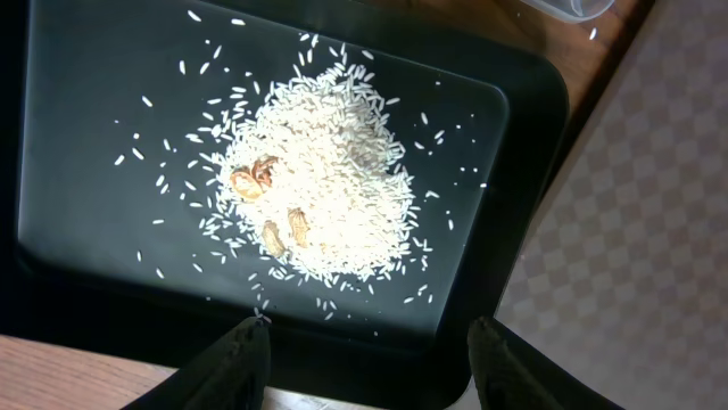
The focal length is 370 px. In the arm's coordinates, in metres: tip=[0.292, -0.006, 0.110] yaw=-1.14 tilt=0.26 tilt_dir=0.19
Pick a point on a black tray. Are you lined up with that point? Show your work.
Black tray: pixel (92, 137)
Where the gripper would land: (352, 226)
Error right in the image ~ -0.137 m
Error up in the image ~ 0.047 m
Image right, in the arm's axes = (cos(yaw), sin(yaw)) = (cos(-1.14), sin(-1.14)) = (0.418, -0.909)
Image up, in the arm's axes = (-sin(yaw), cos(yaw)) = (0.909, 0.418)
Move = error right * image right + error up * image up = -0.137 * (0.418, -0.909) + 0.047 * (0.909, 0.418) = (-0.015, 0.144) m
New position = tip + move = (0.292, -0.006) + (-0.015, 0.144) = (0.277, 0.138) m
Distance to move = sqrt((-0.015)**2 + 0.144**2) = 0.145 m
Lined up (within 0.02 m)? 0.145 >= 0.02, so no
